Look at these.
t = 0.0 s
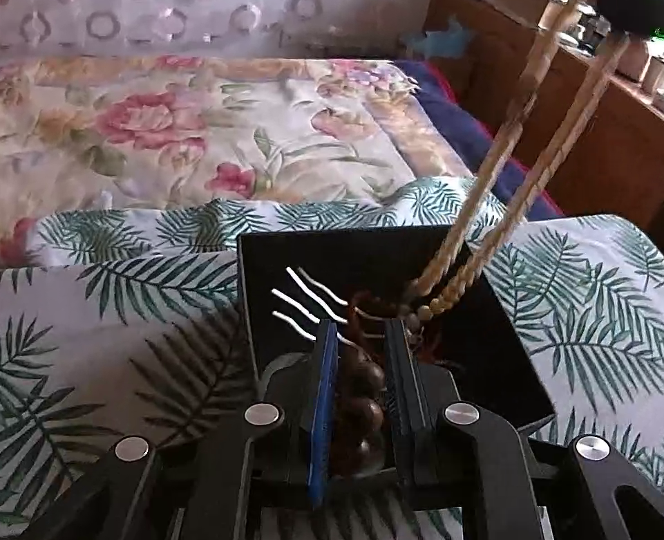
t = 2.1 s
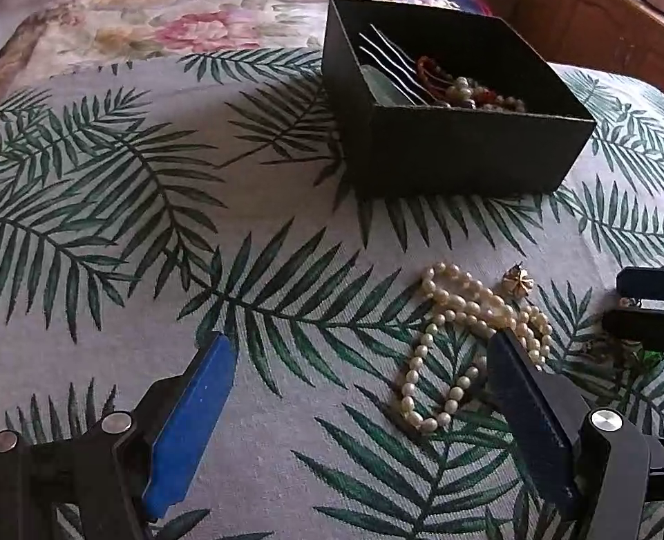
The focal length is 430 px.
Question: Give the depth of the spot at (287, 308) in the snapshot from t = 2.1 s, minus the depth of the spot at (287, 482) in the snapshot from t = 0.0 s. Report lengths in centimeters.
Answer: 10.1 cm

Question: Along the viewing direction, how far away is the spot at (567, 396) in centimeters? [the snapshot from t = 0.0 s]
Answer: roughly 23.9 cm

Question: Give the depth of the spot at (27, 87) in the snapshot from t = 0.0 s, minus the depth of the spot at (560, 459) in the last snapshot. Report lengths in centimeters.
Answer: 74.8 cm

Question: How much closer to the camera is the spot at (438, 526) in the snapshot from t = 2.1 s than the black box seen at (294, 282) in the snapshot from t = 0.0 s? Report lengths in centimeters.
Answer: 9.7 cm

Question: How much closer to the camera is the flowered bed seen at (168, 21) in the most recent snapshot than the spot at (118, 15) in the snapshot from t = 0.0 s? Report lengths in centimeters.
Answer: 51.6 cm

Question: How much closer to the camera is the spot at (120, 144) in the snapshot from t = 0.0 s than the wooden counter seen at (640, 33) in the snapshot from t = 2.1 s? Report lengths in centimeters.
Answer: 20.7 cm

